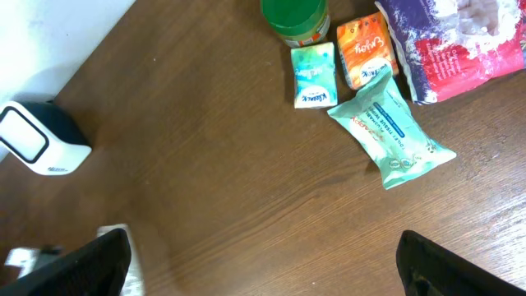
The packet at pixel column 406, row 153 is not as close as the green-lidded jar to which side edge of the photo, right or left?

Left.

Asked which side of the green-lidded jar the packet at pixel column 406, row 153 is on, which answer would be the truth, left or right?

Right.

